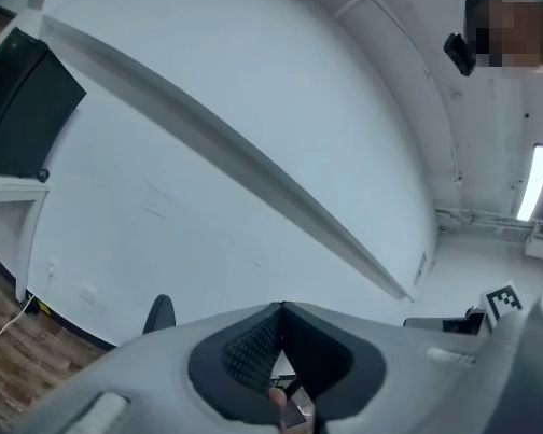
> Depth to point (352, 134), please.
Approximately 104.3 centimetres.
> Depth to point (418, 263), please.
Approximately 198.3 centimetres.
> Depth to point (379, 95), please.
Approximately 120.9 centimetres.
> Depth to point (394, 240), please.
Approximately 145.3 centimetres.
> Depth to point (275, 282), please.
Approximately 104.2 centimetres.
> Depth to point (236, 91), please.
Approximately 68.1 centimetres.
